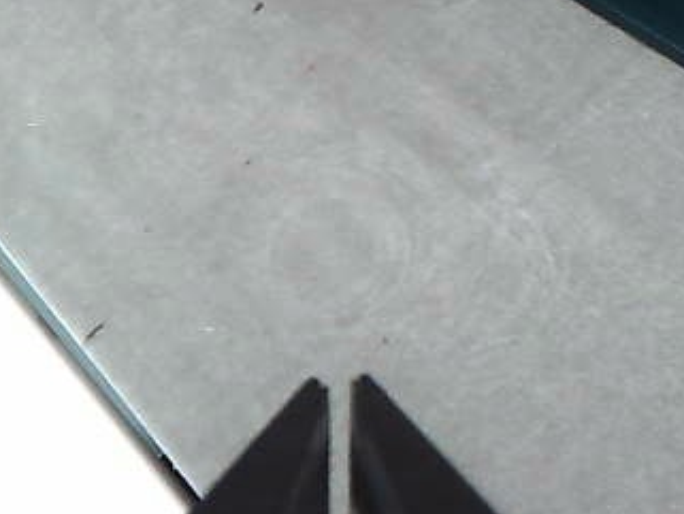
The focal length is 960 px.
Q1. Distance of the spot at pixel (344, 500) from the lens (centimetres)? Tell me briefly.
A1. About 34.0 cm from the camera.

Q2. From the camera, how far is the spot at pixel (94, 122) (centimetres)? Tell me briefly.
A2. Somewhere near 42.2 cm.

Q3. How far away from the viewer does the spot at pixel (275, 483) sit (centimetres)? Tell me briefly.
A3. 9.5 cm, roughly.

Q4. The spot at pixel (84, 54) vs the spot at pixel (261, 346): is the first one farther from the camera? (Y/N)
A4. Y

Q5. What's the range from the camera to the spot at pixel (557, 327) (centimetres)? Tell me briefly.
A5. The spot at pixel (557, 327) sits about 34.1 cm away.

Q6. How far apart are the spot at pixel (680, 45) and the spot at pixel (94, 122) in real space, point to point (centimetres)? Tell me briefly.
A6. My estimate is 24.7 cm.

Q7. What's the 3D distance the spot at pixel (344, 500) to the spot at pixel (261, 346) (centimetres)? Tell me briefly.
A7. Around 6.4 cm.

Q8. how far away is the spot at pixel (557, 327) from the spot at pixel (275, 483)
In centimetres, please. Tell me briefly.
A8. Roughly 26.0 cm.

